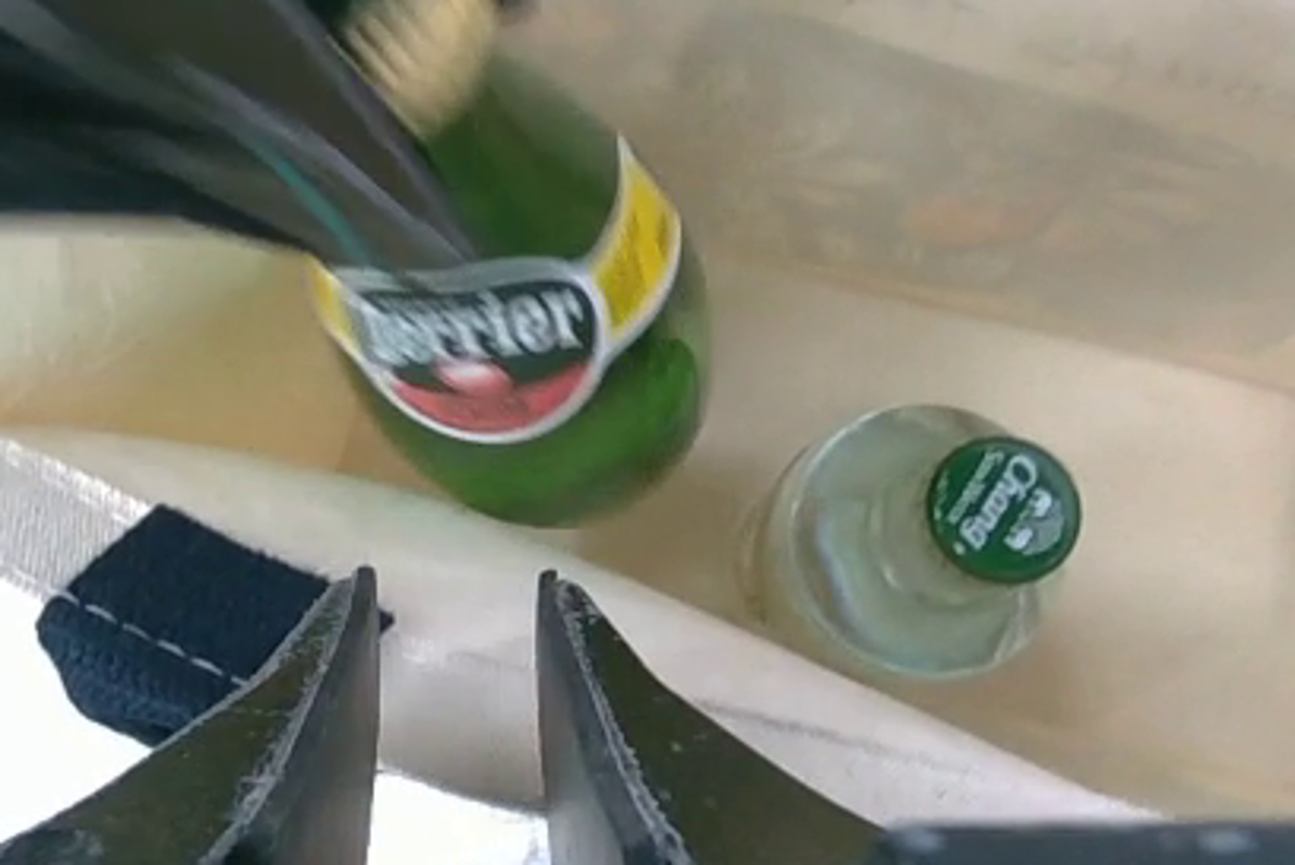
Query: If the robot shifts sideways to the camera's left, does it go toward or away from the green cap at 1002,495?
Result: away from
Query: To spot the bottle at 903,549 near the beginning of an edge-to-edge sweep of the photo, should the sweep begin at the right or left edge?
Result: right
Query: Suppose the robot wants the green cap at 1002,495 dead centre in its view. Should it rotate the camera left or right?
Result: right
